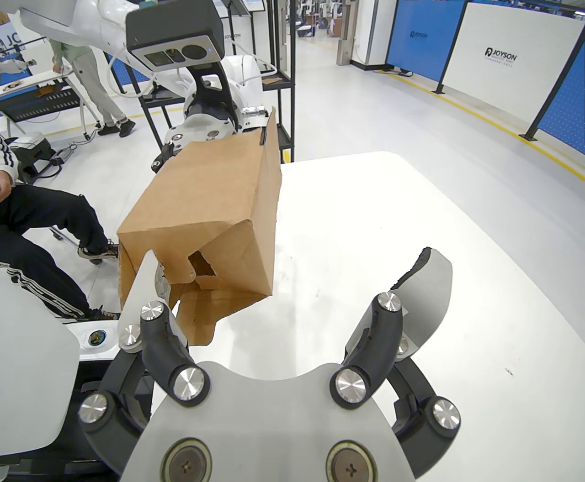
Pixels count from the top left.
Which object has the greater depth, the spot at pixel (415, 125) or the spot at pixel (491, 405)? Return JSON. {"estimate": "spot at pixel (415, 125)"}
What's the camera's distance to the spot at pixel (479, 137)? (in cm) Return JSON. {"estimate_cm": 200.2}
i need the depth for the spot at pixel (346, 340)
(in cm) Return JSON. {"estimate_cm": 29.8}
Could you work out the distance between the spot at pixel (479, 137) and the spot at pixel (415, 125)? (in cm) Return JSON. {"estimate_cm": 63.2}
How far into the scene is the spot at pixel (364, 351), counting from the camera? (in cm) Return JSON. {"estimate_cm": 6.4}
